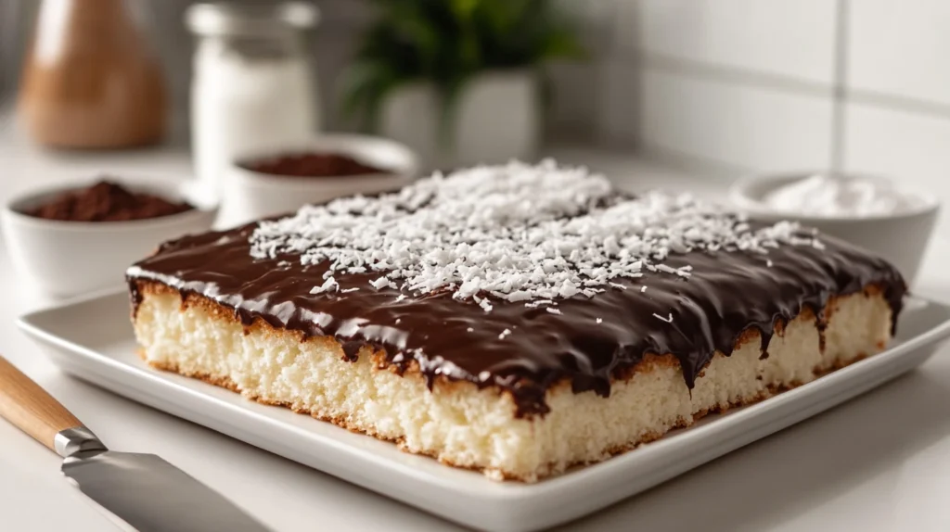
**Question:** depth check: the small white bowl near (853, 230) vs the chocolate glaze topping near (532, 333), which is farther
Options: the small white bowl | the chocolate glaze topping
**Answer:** the small white bowl

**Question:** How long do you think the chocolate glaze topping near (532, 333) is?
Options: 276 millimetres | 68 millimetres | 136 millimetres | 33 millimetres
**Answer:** 276 millimetres

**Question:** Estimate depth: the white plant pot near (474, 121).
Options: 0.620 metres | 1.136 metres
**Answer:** 1.136 metres

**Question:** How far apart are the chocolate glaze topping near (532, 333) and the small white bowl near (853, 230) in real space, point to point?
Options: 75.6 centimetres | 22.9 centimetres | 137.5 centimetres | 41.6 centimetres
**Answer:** 22.9 centimetres

